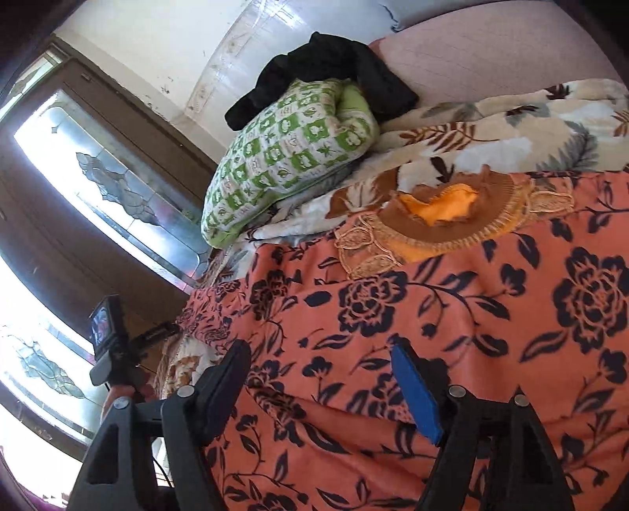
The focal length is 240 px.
(1) Does point (x=427, y=312) sit beyond the 400 millimetres mark from the camera?
Solution: no
(2) Depth estimate for point (x=362, y=162), please. No need to be exact. Don't use digits.
Solution: four hundred two millimetres
(3) Can you tell how far point (x=411, y=258) is from the camera? No need to be exact. Don't use digits.
Solution: two hundred seventeen millimetres
(4) Tell me how far into the scene point (x=283, y=462) sits, measured from the camera. No need to be exact. Don't use digits.
Solution: one hundred fifty-four millimetres
(5) Determine whether point (x=421, y=449) is positioned farther from the camera than point (x=285, y=178).
Solution: no
